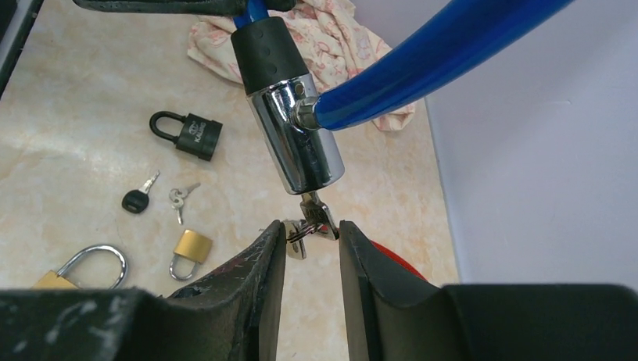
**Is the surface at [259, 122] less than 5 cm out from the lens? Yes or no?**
No

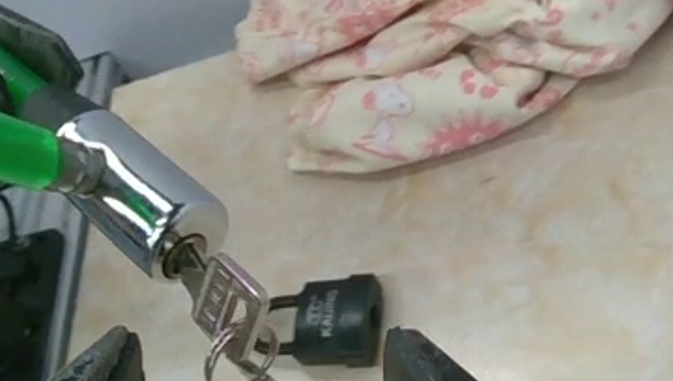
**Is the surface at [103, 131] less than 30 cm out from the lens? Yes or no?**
Yes

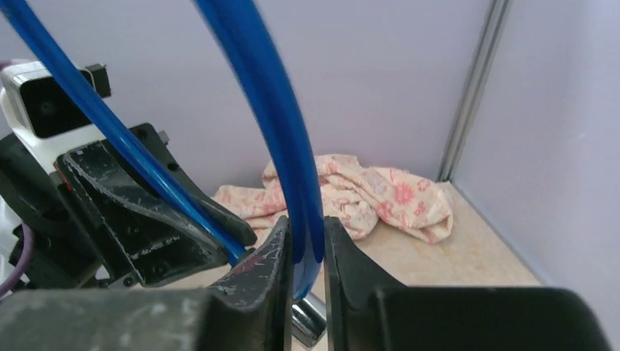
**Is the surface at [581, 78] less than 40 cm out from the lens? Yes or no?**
No

